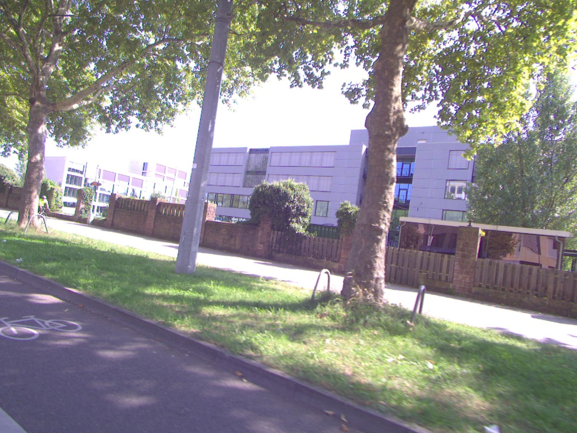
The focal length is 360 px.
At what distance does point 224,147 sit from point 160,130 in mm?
46309

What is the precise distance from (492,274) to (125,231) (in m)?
22.2

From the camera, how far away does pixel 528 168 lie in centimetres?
2131

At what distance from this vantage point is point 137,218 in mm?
24383

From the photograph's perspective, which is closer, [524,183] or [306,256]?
[306,256]

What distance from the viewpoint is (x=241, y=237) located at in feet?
63.3

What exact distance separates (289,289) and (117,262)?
15.1 feet

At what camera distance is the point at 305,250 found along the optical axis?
17.1 metres

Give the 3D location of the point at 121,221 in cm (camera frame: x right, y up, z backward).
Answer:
(-1193, -37, -2532)

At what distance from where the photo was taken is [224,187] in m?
66.9

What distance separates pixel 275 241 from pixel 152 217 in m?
9.93

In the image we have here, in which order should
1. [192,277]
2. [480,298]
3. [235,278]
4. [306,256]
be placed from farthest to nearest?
[306,256], [480,298], [235,278], [192,277]

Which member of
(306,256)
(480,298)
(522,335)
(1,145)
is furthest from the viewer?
(1,145)

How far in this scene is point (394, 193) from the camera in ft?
22.0

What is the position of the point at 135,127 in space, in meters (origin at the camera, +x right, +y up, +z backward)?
(-9.30, 5.18, -21.64)

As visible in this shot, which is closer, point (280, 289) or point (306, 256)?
point (280, 289)

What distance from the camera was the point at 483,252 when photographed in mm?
14154

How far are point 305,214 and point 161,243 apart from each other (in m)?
8.20

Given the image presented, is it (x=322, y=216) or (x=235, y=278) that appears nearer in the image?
(x=235, y=278)

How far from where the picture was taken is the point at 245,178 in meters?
64.8

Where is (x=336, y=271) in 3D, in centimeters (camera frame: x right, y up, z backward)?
(215, -237, -1599)

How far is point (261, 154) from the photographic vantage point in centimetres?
6387

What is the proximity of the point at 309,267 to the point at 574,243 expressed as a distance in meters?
17.5
